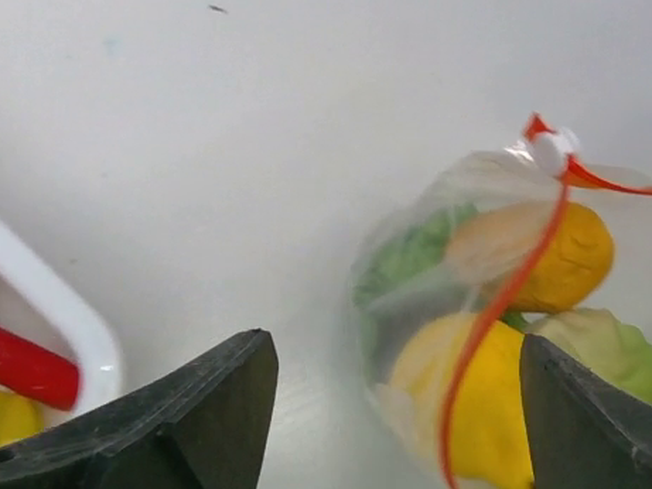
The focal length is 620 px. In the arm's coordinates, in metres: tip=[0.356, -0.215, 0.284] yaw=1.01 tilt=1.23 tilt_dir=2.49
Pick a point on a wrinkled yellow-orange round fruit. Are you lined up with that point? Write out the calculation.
Wrinkled yellow-orange round fruit: pixel (491, 452)
Where the gripper would land, going straight down: (310, 432)
Gap right in the image ≈ 0.064 m
Gap up in the image ≈ -0.020 m
Image right, in the arm's axes = (cos(yaw), sin(yaw)) = (cos(1.01), sin(1.01)) = (0.532, 0.847)
Image up, in the arm's axes = (-sin(yaw), cos(yaw)) = (-0.847, 0.532)
Move = gap right * image right + gap up * image up = 0.064 * (0.532, 0.847) + (-0.020) * (-0.847, 0.532) = (0.051, 0.044) m
New position = tip + move = (0.356, -0.215) + (0.051, 0.044) = (0.407, -0.171) m
Length of the move = sqrt(0.051^2 + 0.044^2) = 0.067 m
Lined up (within 0.02 m)? 0.067 >= 0.02, so no
